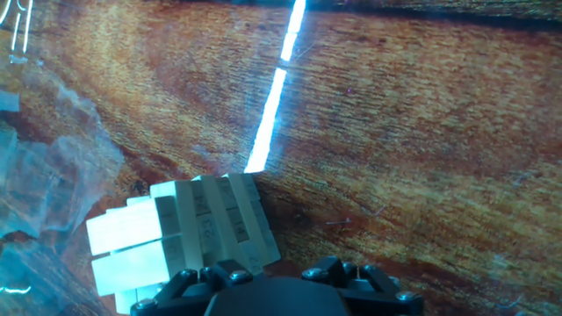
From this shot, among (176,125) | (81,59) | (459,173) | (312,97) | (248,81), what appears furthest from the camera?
(81,59)

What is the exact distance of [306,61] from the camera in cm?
30.4

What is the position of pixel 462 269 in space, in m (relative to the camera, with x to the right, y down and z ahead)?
(0.110, 0.071, 0.245)

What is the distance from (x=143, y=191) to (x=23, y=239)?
0.274m

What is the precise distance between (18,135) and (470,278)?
586 mm

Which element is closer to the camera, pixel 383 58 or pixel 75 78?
pixel 383 58

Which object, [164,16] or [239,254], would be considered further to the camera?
[164,16]

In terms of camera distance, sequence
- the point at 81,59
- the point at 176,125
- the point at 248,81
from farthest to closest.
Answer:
1. the point at 81,59
2. the point at 176,125
3. the point at 248,81

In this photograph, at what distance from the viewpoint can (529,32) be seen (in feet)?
0.735

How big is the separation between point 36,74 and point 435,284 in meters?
0.540

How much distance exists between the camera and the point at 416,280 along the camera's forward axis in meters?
0.260

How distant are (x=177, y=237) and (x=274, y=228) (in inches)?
3.65

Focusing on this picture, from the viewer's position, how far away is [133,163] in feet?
1.377

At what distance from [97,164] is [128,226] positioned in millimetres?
226

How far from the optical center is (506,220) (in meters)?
0.232

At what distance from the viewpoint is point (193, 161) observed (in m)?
0.372

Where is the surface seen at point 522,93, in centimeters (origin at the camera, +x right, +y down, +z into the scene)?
(13.5, -3.5, 22.6)

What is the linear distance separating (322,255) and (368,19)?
17.4 cm

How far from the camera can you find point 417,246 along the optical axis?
26.0 cm

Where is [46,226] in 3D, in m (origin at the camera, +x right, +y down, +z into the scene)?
(-0.310, 0.093, 0.520)

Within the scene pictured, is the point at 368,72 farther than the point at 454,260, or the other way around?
the point at 368,72

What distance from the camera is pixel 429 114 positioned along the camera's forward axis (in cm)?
25.5

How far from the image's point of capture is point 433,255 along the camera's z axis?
0.255m
